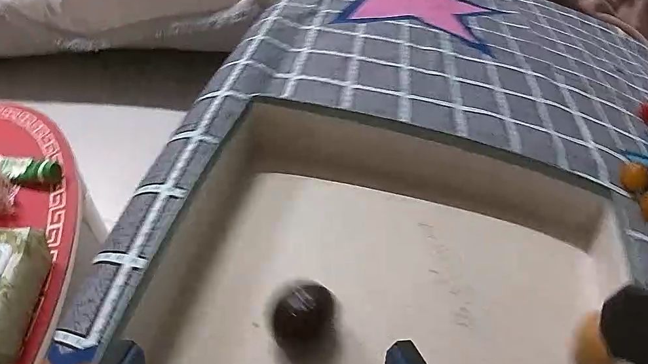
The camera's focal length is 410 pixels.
Question: To pick up the dark brown round fruit at (302, 313), how wide is it across?
Answer: 2.3 centimetres.

Question: From where this photo was taken, how far away is the dark brown round fruit at (302, 313)?
Answer: 13.9 centimetres.

